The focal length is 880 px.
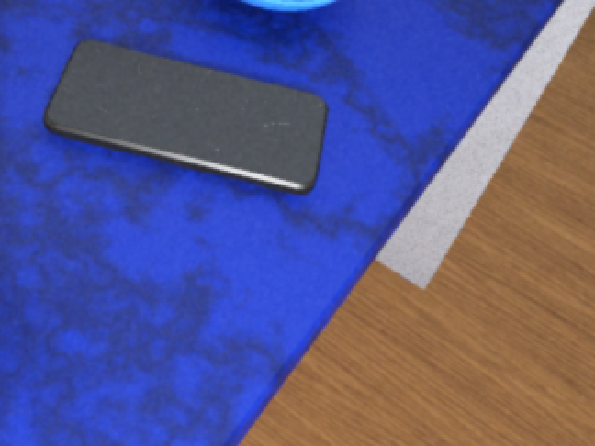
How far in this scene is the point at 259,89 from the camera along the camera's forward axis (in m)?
0.470

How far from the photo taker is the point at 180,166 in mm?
436

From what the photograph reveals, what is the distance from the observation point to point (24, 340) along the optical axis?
1.197 feet

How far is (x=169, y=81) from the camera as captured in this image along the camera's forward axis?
1.507ft

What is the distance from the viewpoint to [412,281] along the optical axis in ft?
4.490

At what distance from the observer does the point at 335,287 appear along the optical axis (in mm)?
415

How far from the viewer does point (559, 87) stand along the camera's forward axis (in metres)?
1.721
